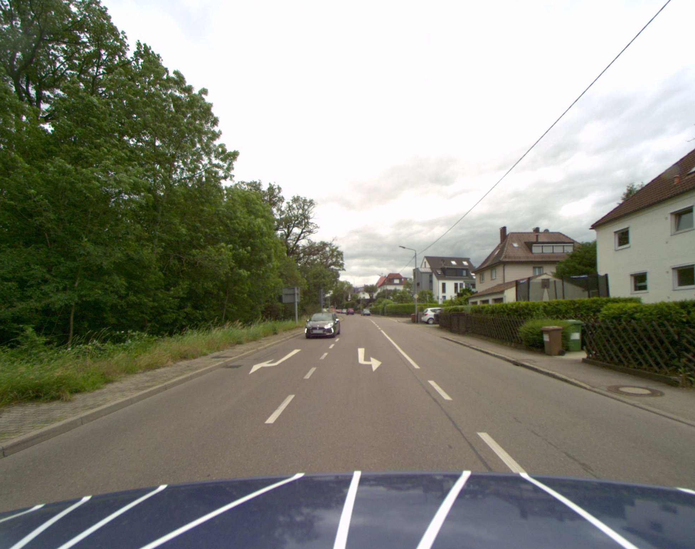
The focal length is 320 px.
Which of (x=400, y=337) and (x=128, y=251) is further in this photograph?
(x=400, y=337)

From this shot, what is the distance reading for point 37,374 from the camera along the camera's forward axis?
6084 millimetres

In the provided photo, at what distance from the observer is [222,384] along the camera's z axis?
25.0 ft

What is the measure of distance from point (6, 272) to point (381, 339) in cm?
1485

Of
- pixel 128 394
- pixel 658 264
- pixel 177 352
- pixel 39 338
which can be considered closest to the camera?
pixel 128 394

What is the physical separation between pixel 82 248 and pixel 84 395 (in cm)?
812

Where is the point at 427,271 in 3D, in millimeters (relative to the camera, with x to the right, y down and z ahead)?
(18091, -313, 72370)

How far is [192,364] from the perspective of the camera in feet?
33.0

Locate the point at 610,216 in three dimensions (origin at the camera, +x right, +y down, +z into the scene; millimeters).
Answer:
(17328, -3766, 21226)

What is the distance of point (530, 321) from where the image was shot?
11.1m

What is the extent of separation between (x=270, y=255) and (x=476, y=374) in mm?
17768

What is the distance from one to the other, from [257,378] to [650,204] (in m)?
22.2

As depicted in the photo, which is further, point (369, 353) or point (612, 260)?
point (612, 260)

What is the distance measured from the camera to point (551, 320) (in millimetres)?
11293

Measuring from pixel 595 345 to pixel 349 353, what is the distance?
774 cm

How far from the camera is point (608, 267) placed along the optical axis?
20.6 m

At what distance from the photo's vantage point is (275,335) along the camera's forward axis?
20.3 metres

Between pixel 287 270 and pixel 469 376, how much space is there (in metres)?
41.2

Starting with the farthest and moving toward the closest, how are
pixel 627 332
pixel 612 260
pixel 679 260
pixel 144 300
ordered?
pixel 612 260 > pixel 679 260 > pixel 144 300 > pixel 627 332

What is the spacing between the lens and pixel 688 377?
5675 millimetres

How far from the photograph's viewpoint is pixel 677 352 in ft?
20.0

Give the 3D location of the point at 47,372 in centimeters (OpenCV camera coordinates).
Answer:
(-552, 183, 599)

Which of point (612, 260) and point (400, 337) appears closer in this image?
point (400, 337)
